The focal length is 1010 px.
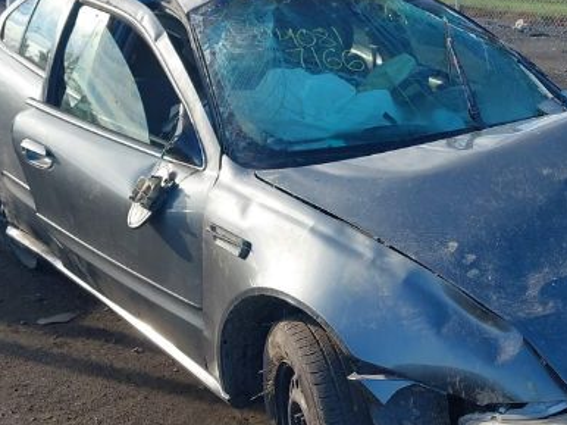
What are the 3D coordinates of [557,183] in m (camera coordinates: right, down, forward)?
(0.91, -0.10, 3.27)

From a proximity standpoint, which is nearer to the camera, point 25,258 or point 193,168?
point 193,168

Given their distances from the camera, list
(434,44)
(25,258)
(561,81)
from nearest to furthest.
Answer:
(434,44), (25,258), (561,81)

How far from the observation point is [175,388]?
14.8ft

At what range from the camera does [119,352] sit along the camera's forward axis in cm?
491

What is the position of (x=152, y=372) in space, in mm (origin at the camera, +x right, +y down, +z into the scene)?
(-588, 725, 4678)

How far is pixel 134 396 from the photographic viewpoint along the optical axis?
448 centimetres

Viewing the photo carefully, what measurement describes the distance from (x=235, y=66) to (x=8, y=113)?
70.1 inches

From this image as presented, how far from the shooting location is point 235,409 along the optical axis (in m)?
4.25

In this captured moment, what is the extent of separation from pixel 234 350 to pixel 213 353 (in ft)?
0.35

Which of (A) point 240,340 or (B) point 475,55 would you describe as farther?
(B) point 475,55

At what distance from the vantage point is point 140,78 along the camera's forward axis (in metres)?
4.21

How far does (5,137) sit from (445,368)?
3.24m

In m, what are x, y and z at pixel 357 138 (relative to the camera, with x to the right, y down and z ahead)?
(0.28, -0.28, 3.80)

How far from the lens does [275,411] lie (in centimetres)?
341

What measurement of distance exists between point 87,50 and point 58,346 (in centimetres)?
143

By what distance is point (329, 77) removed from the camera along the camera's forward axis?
13.2 feet

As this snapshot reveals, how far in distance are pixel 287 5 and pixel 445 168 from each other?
1.24 meters

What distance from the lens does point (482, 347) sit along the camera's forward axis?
8.98 ft

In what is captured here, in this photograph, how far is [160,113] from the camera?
4047 mm

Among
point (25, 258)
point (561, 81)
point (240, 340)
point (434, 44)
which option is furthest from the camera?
point (561, 81)

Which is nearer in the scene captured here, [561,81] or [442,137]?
[442,137]

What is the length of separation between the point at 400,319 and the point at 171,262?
1.25 metres
